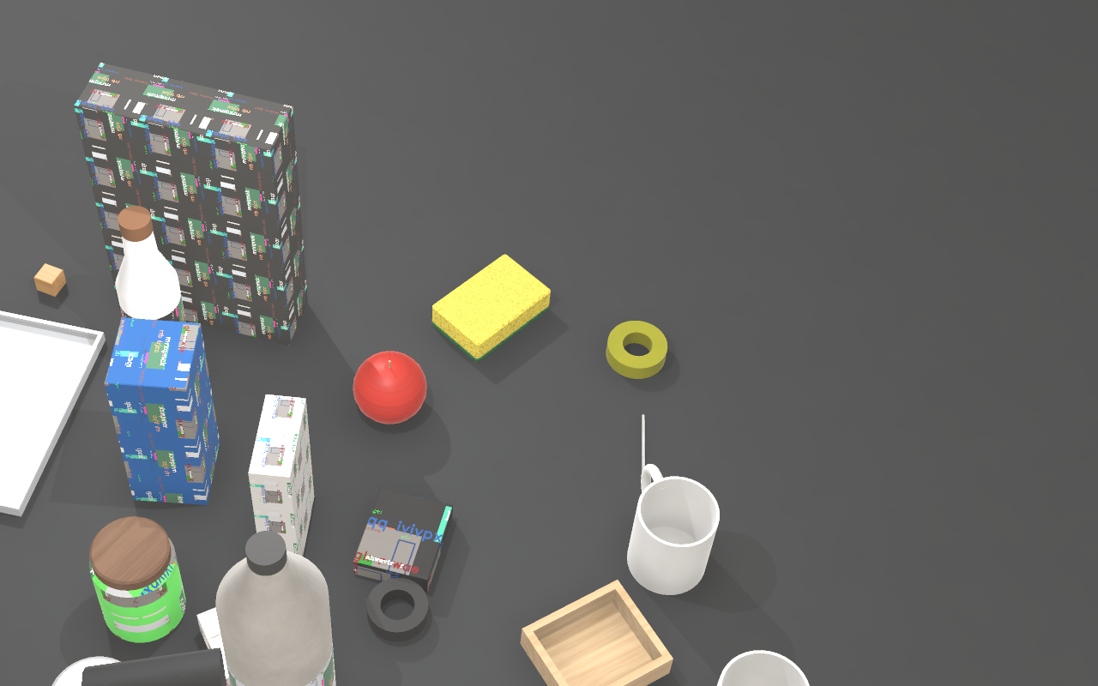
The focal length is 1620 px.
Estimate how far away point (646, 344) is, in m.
1.748
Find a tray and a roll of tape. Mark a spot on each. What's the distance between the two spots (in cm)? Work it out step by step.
Tray: pixel (597, 643), depth ≈ 152.8 cm
Roll of tape: pixel (394, 592), depth ≈ 153.4 cm
Difference across the image ≈ 19.8 cm
Depth difference = 153.4 - 152.8 = 0.6 cm
Total distance = √(difference across the image² + depth difference²) = √(19.8² + 0.6²) = 19.8 cm
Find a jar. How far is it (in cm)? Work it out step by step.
Location: (137, 579)
Opposite edges: (95, 589), (178, 569)
Size in the image = √((178 - 95)² + (589 - 569)²) = 85 px
Physical size ≈ 7.3 cm
Distance = focal length · physical size / size in the image = 1620 · 7.3 / 85 = 139.1 cm
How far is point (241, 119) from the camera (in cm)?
150.9
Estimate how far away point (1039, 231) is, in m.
1.898
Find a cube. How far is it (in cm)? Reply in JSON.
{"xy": [50, 279], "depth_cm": 172.4}
